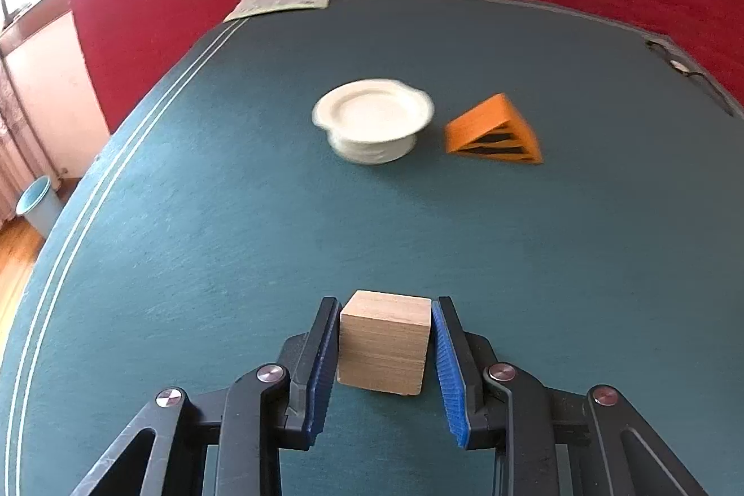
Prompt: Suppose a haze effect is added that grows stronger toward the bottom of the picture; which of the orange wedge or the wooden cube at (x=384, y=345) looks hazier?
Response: the wooden cube

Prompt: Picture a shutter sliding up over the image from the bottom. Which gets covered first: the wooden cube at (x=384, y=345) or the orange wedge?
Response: the wooden cube

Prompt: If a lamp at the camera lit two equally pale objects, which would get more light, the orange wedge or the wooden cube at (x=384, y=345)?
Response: the wooden cube

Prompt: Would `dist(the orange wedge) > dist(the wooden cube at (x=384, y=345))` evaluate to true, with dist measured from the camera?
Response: yes

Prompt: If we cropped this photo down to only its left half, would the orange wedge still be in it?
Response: no

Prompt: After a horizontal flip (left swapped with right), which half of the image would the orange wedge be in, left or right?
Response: left

